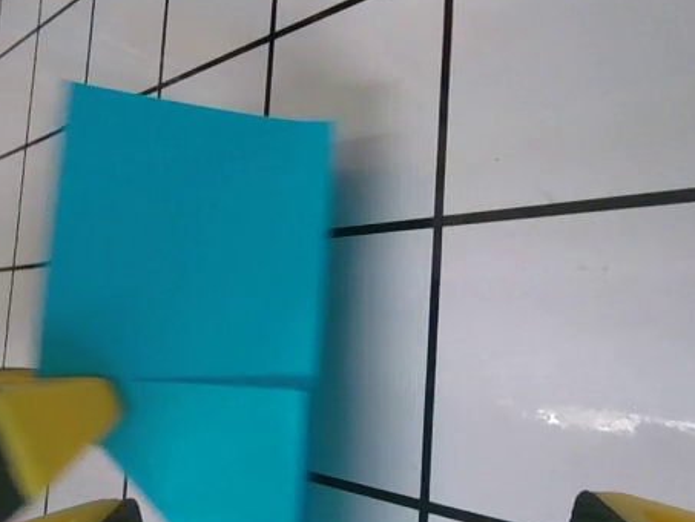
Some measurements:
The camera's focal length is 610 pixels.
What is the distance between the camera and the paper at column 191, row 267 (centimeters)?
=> About 20.6 centimeters.
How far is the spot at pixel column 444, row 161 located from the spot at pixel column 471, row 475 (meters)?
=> About 0.109 meters.
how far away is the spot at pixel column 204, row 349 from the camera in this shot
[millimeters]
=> About 202 millimeters.
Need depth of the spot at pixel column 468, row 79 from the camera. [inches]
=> About 8.7 inches.
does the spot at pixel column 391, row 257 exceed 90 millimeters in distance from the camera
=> Yes.
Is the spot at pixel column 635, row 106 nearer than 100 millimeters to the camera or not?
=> No.
